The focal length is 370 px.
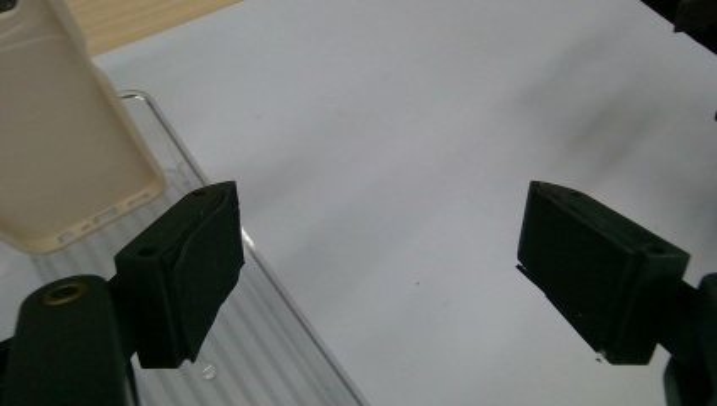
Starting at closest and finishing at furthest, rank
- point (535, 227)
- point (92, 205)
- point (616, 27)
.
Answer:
point (535, 227) < point (92, 205) < point (616, 27)

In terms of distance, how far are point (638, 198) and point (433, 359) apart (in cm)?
23.5

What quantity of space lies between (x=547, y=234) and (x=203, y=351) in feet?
0.622

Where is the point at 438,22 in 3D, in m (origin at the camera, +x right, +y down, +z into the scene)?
(0.079, -0.176, 0.358)

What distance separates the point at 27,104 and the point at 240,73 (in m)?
0.157

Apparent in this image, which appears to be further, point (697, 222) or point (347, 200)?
point (697, 222)

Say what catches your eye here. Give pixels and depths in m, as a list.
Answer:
- tray (261, 337): 0.212 m

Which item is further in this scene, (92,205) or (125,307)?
(92,205)

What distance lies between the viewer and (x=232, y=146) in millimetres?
261

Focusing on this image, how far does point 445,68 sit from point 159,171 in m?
0.251

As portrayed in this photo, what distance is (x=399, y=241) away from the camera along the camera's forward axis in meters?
0.255

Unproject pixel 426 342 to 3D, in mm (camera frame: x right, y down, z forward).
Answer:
(43, 87, 229)

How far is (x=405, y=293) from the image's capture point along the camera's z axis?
0.240m

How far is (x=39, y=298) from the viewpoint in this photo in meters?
0.064

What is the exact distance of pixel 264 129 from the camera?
0.892 feet

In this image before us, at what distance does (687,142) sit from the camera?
0.354 metres

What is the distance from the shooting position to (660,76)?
0.389 meters

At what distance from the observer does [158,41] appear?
0.944 ft
